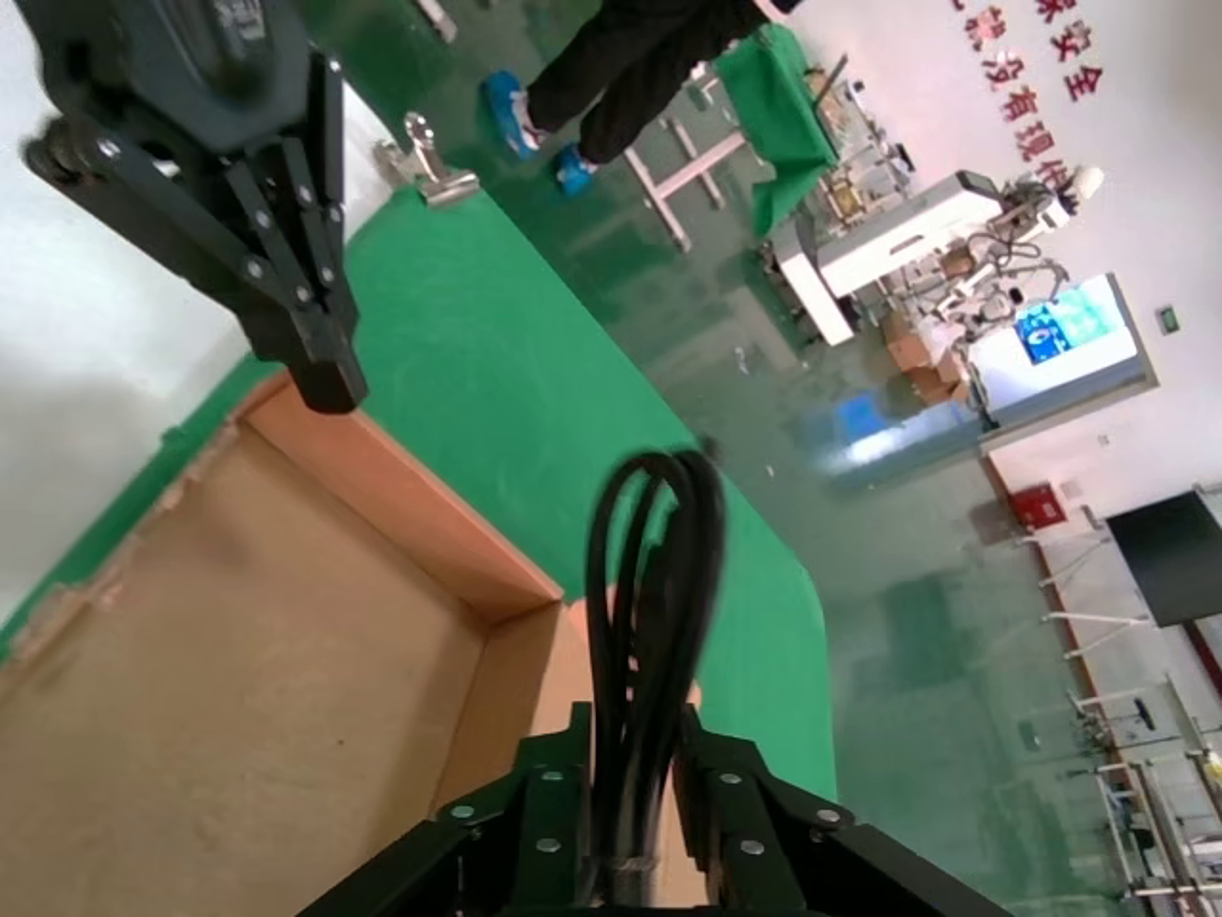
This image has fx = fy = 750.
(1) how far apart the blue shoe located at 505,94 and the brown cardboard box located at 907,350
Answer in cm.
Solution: About 412.3 cm, straight-line.
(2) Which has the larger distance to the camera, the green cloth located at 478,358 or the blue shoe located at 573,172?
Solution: The blue shoe, it's more distant.
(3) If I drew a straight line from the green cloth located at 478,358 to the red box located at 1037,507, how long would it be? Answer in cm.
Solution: Best guess: 643.8 cm.
